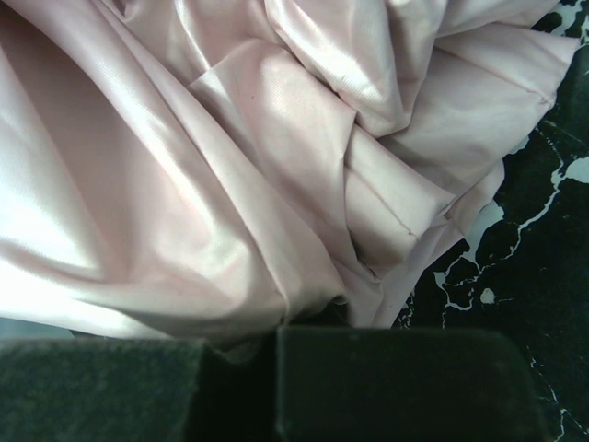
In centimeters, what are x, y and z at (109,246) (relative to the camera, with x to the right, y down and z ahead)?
(-3.5, 0.5, 7.7)

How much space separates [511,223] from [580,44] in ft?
0.139

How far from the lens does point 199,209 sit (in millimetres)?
79

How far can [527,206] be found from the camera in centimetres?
9.6

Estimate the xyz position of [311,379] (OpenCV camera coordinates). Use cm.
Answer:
(0.1, 1.3, 3.2)

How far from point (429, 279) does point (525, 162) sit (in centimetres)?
4.3

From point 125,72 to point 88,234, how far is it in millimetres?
33

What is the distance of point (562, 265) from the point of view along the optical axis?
0.306 feet

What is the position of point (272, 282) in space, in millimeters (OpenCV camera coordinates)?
(-4, 12, 78)

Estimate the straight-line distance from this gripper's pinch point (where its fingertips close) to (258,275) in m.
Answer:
0.074

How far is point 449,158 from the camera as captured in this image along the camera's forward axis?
9.3 cm

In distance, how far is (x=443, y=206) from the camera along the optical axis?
8.6cm

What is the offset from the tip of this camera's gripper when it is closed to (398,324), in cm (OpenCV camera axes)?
(3.6, 1.5, -2.0)

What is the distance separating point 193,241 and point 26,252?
0.030 meters

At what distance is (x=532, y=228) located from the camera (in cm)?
9.6

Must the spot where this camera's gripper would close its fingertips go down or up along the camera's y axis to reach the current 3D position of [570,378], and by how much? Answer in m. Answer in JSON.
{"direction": "down", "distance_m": 0.021}

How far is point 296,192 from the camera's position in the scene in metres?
0.087

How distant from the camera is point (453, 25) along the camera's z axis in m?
0.081

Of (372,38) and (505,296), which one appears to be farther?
(505,296)

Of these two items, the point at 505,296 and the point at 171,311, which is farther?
the point at 505,296

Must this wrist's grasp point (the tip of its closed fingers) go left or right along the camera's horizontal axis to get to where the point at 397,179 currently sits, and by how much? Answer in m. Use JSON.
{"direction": "right", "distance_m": 0.024}

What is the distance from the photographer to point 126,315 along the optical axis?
72 mm

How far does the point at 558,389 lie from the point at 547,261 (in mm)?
35

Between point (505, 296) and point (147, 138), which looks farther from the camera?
point (505, 296)
